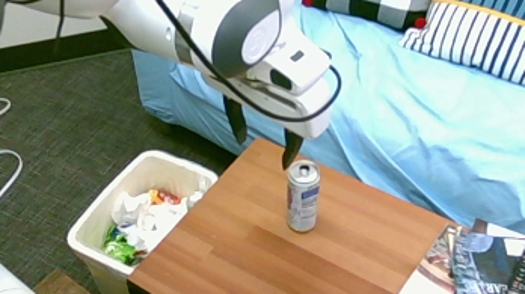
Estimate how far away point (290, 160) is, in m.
0.86
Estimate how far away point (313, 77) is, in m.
0.71
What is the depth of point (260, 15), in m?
0.61
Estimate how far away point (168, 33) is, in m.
0.63
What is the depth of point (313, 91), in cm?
72.9
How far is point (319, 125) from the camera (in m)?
0.76
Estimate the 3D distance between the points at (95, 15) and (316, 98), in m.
0.36
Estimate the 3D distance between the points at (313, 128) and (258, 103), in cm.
9.1
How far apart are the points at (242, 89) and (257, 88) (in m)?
0.03
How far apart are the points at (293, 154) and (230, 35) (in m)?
0.29
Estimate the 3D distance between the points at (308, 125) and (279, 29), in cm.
14.9
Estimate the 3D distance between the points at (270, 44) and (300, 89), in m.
0.08
